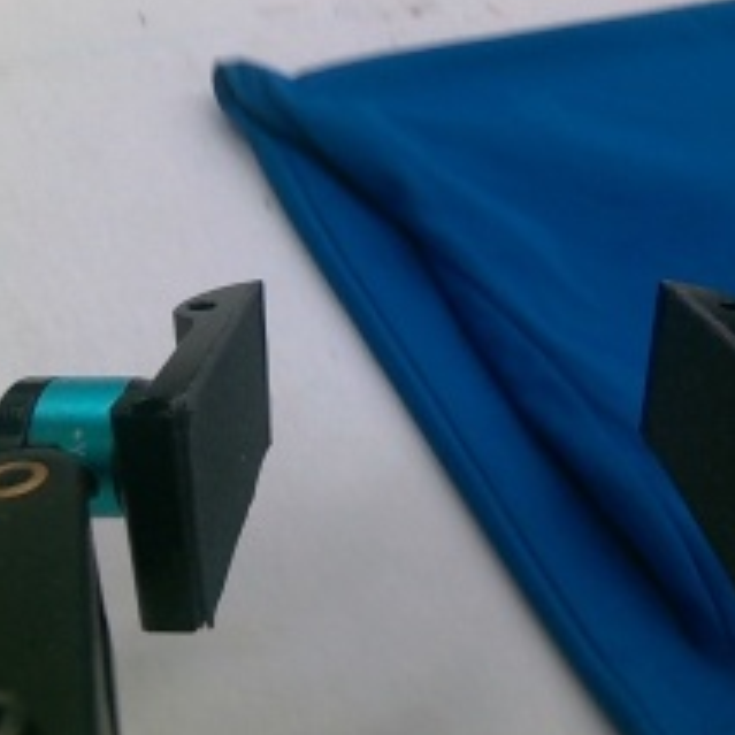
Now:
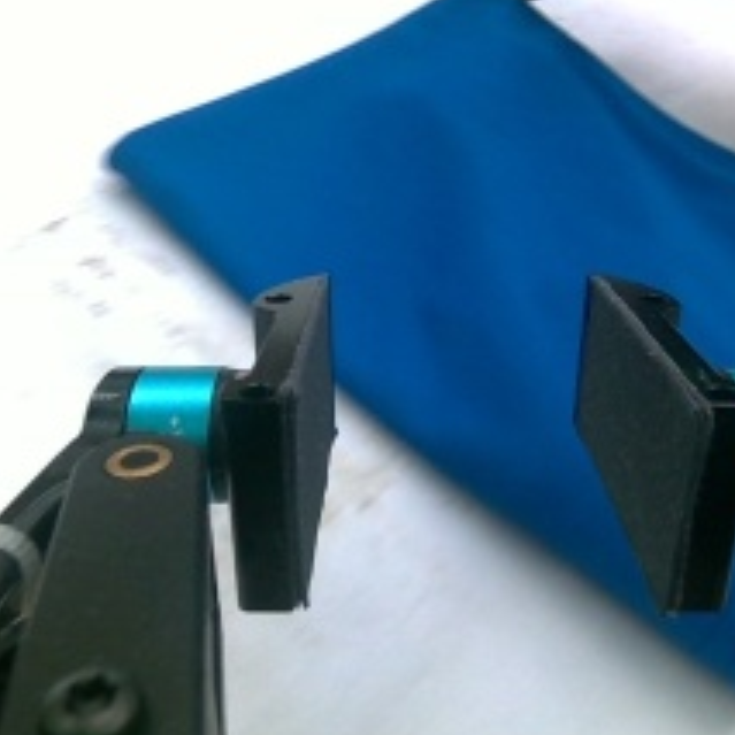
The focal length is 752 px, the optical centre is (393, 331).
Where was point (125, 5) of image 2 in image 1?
out of view
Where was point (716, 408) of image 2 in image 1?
on the gripper
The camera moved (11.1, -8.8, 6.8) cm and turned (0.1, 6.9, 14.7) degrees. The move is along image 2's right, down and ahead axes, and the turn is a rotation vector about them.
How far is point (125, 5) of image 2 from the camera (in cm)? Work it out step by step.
Same point in image 1: out of view, so can't triangulate
Depth ~ 30.3 cm
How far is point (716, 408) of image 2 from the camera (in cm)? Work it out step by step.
Same point in image 1: it moves with the camera, so can't triangulate
Depth ~ 7.8 cm
